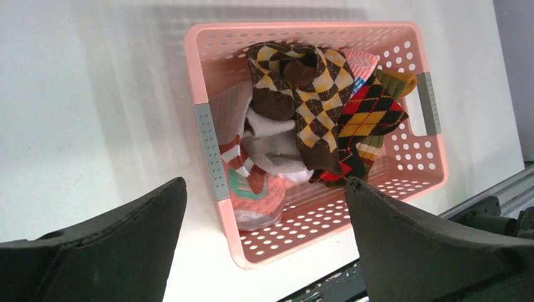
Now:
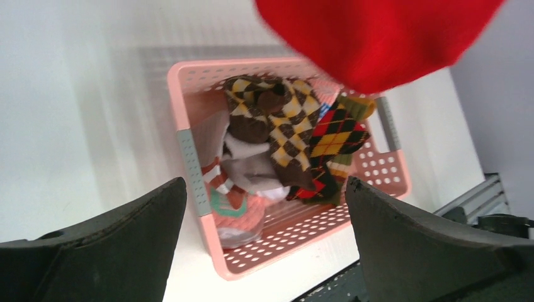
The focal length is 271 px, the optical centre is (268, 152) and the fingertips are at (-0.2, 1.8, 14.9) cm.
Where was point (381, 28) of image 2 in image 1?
out of view
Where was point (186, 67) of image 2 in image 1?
[205, 30]
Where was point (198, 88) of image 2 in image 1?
[219, 55]
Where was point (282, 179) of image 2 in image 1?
[307, 161]
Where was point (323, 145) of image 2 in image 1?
[353, 125]
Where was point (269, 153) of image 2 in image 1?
[295, 132]
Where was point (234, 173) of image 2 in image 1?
[255, 152]
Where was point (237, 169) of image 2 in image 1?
[259, 148]
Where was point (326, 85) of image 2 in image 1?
[362, 56]
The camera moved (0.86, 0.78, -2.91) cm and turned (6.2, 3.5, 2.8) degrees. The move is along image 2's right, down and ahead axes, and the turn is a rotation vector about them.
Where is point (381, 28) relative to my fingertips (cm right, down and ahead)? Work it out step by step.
Match in image 1: out of view, so can't triangulate
Estimated depth ≈ 11.7 cm
Right of the camera = (x - centre x) · depth / focal length = (381 - 268) · 11.7 / 271 = 4.9 cm
Down from the camera = (y - centre y) · depth / focal length = (28 - 152) · 11.7 / 271 = -5.4 cm
From the fingertips = (right, down, depth) - fingertips = (4.9, -5.4, 11.7) - (-0.2, 1.8, 14.9) = (5.1, -7.2, -3.2) cm
Is that point where the fingertips would close? no
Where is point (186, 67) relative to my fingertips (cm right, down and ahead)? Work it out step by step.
Match in image 1: (205, 30)
Lens distortion: small
With the camera's turn undone = (205, 30) rotated by (-6.2, -3.5, -2.8) degrees = (185, 66)
Disparity in x = 185 - 186 = -1 px, too small to triangulate
Estimated depth ≈ 25.6 cm
Right of the camera = (x - centre x) · depth / focal length = (186 - 268) · 25.6 / 271 = -7.7 cm
Down from the camera = (y - centre y) · depth / focal length = (67 - 152) · 25.6 / 271 = -8.0 cm
From the fingertips = (right, down, depth) - fingertips = (-7.7, -8.0, 25.6) - (-0.2, 1.8, 14.9) = (-7.5, -9.8, 10.7) cm
Is that point where the fingertips would close? no
